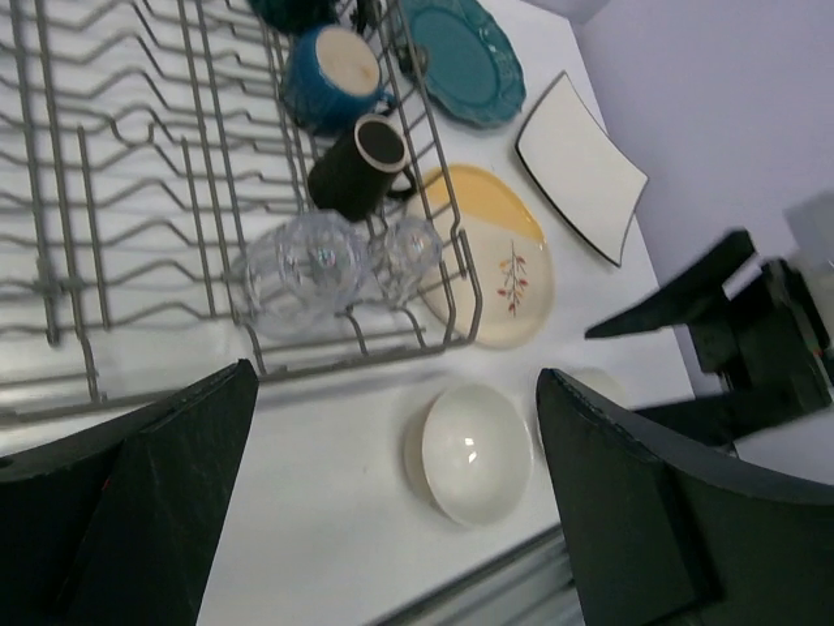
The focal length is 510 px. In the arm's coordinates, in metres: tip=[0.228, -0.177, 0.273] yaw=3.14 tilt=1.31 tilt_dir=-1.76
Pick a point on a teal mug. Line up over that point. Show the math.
Teal mug: at (331, 85)
Spot straight below the gripper: (193, 454)
Gap right in the image ~ 0.044 m
Gap up in the image ~ 0.292 m
Image right, in the arm's axes = (cos(yaw), sin(yaw)) = (cos(3.14), sin(3.14)) = (-1.000, 0.002)
Image up, in the arm's axes = (-sin(yaw), cos(yaw)) = (-0.002, -1.000)
Move = gap right * image right + gap up * image up = 0.044 * (-1.000, 0.002) + 0.292 * (-0.002, -1.000) = (-0.045, -0.292) m
Goal = tip + move = (0.228, -0.177) + (-0.045, -0.292) = (0.183, -0.469) m
Length of the move = sqrt((-0.045)**2 + (-0.292)**2) = 0.295 m
Lined up before the move (within 0.02 m)? 0.295 >= 0.02, so no
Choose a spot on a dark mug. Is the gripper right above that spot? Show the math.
Dark mug: at (348, 181)
Spot straight below the gripper: (193, 454)
Gap right in the image ~ 0.073 m
Gap up in the image ~ 0.217 m
Image right, in the arm's axes = (cos(yaw), sin(yaw)) = (cos(3.14), sin(3.14)) = (-1.000, 0.002)
Image up, in the arm's axes = (-sin(yaw), cos(yaw)) = (-0.002, -1.000)
Move = gap right * image right + gap up * image up = 0.073 * (-1.000, 0.002) + 0.217 * (-0.002, -1.000) = (-0.073, -0.217) m
Goal = tip + move = (0.228, -0.177) + (-0.073, -0.217) = (0.155, -0.394) m
Length of the move = sqrt((-0.073)**2 + (-0.217)**2) = 0.229 m
Lined up (within 0.02 m)? 0.229 >= 0.02, so no
